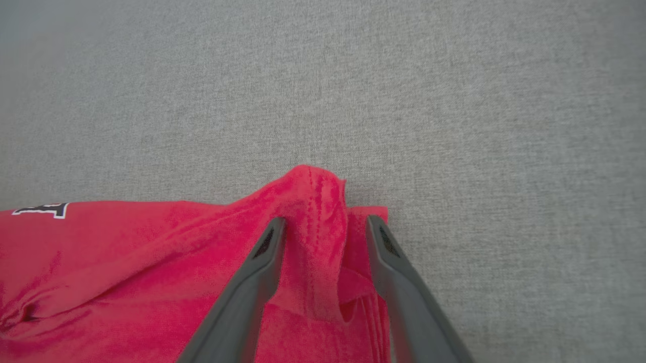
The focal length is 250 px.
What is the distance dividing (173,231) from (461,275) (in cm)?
15.4

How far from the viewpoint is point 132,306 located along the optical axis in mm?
148

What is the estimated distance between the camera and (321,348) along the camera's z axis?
119 millimetres

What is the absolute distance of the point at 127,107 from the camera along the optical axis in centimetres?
19.2

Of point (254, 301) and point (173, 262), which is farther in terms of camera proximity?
point (173, 262)

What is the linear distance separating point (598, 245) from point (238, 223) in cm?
16.6

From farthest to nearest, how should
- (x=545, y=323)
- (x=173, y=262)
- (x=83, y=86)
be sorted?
(x=83, y=86)
(x=173, y=262)
(x=545, y=323)

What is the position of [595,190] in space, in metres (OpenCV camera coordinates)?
(0.120, -0.005, 0.105)

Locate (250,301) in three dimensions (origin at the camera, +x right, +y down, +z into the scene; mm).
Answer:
(-21, 28, 71)

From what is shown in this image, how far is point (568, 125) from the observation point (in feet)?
0.37

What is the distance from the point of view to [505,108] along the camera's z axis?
12.0cm

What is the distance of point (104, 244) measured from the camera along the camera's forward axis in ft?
0.53

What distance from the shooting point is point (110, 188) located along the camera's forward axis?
0.579 feet

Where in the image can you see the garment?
(313, 201)

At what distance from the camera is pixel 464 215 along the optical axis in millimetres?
115

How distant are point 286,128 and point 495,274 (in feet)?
0.42

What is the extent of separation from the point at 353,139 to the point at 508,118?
0.08 m
